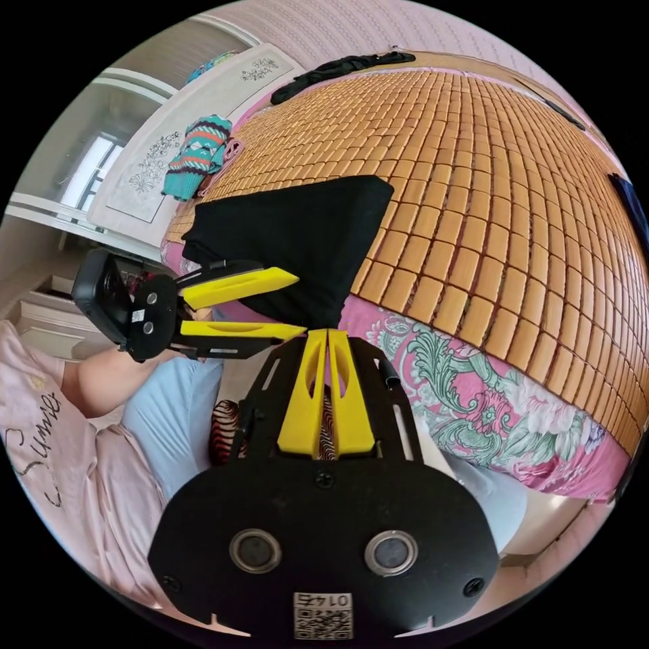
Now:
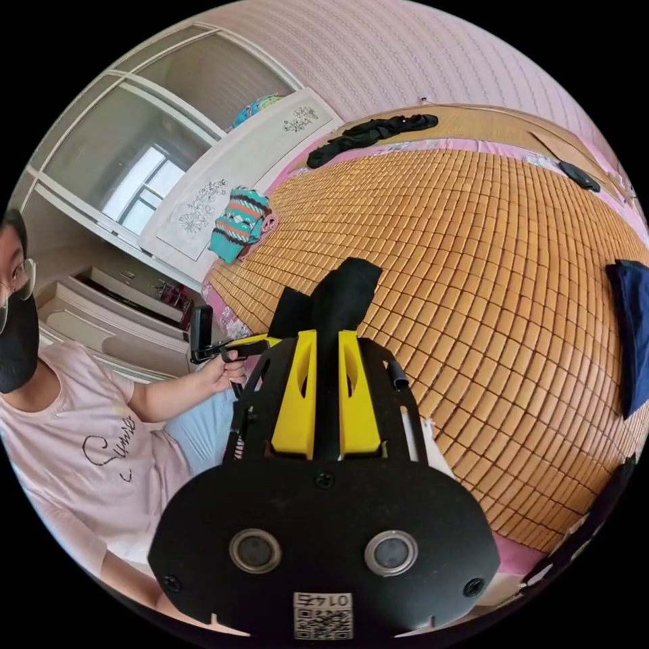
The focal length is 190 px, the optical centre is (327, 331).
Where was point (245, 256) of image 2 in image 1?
[206, 190]
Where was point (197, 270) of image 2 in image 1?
[153, 233]
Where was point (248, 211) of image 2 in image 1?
[208, 136]
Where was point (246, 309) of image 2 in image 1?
hidden
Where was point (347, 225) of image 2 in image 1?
[338, 117]
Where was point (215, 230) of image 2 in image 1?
[169, 173]
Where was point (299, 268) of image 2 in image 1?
[280, 163]
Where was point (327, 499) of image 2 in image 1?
on the gripper
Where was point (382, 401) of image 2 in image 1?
on the gripper
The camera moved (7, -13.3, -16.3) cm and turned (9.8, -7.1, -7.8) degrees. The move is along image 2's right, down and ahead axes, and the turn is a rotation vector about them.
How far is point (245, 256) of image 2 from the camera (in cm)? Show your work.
Same point in image 1: (206, 190)
Lens distortion: too large to triangulate
Depth ≈ 81.2 cm
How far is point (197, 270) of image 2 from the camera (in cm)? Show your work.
Same point in image 1: (153, 233)
Lens distortion: too large to triangulate
Depth ≈ 116.0 cm
